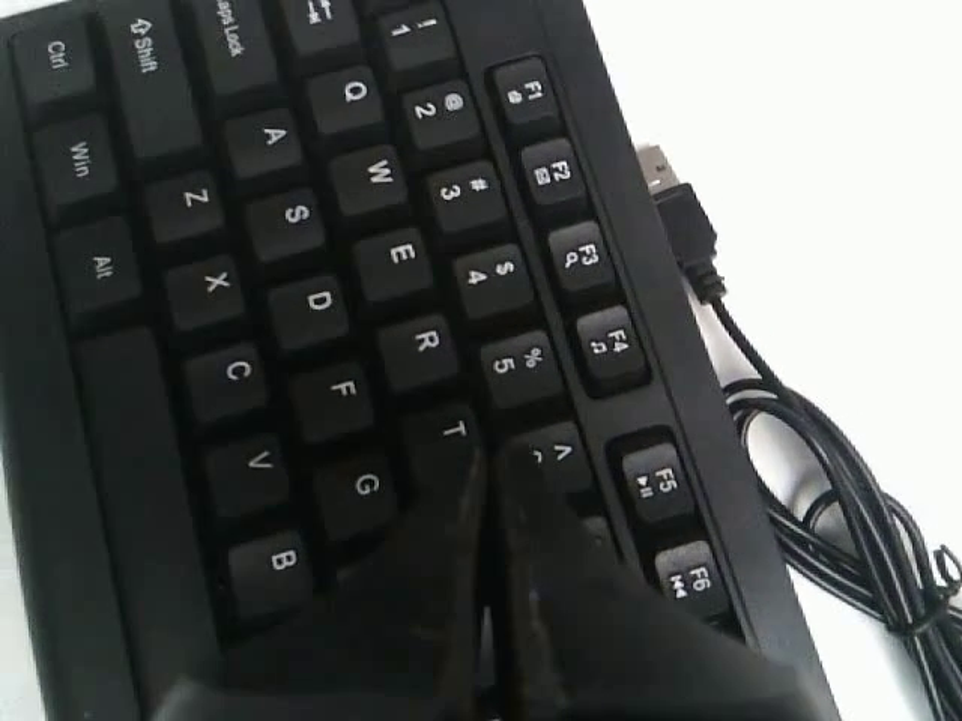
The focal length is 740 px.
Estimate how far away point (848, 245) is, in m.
0.18
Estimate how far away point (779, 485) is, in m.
0.17
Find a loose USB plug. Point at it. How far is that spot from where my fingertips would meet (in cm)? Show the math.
Where the fingertips would meet: pixel (488, 538), depth ~ 12.0 cm
Loose USB plug: pixel (677, 197), depth ~ 17.4 cm
Forward = object depth - fingertip depth = 17.4 - 12.0 = 5.4 cm
Right of the fingertips ~ 4.5 cm
Down from the fingertips ~ -6.5 cm
Distance = sqrt(forward**2 + right**2 + down**2) = sqrt(5.4**2 + 4.5**2 + (-6.5)**2) = 9.6 cm
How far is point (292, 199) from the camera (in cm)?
15.4
